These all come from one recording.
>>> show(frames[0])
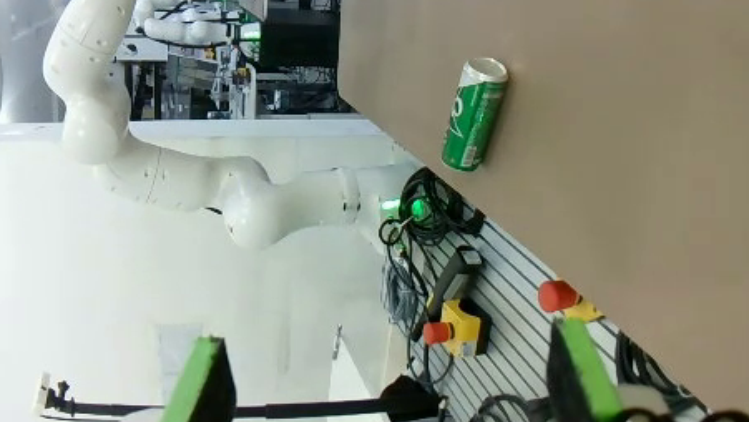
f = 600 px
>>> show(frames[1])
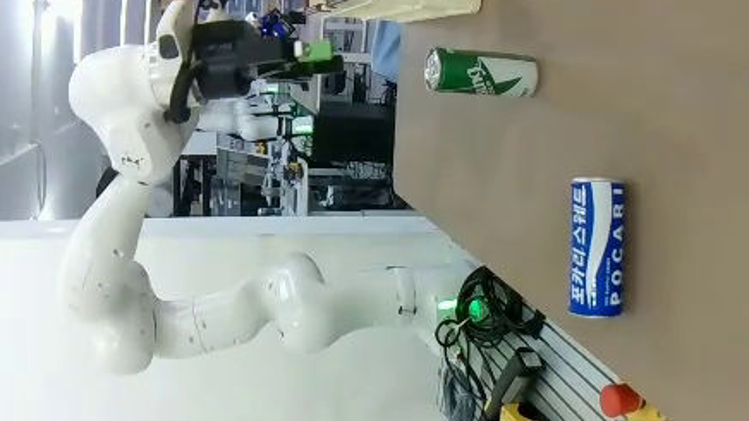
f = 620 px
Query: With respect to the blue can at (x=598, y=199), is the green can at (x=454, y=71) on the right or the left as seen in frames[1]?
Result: left
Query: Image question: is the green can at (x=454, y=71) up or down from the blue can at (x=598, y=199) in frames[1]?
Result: up
